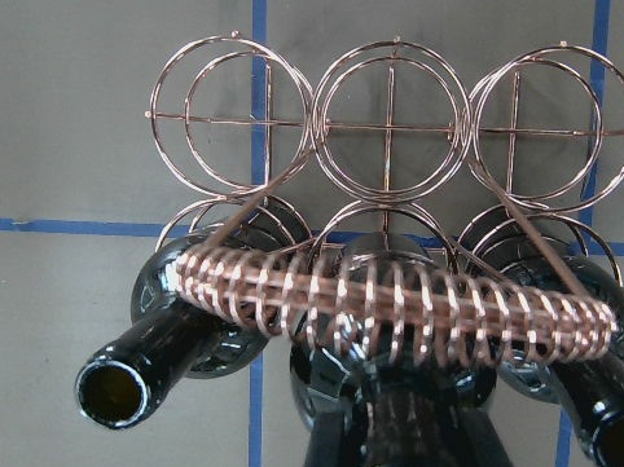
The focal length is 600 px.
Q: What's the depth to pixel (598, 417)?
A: 18.4 cm
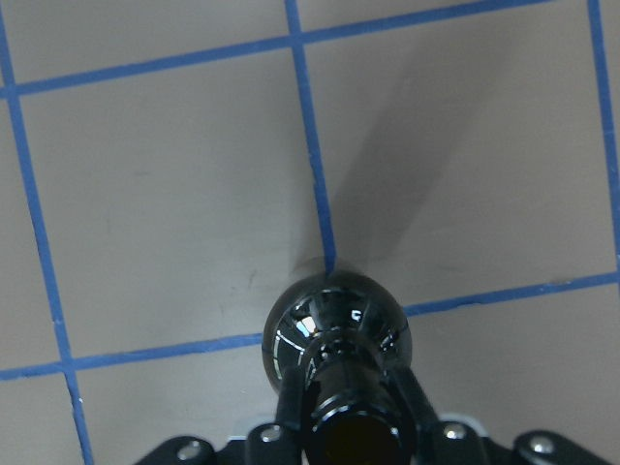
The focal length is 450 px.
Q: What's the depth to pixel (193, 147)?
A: 37.5 cm
